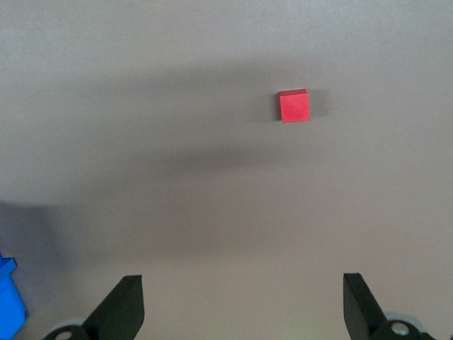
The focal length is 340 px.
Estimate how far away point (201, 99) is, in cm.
46.0
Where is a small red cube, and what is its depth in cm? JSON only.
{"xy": [294, 101], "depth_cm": 42.7}
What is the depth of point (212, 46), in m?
0.437
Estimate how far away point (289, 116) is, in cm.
43.2
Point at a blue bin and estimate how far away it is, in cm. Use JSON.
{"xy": [3, 305], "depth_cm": 54.2}
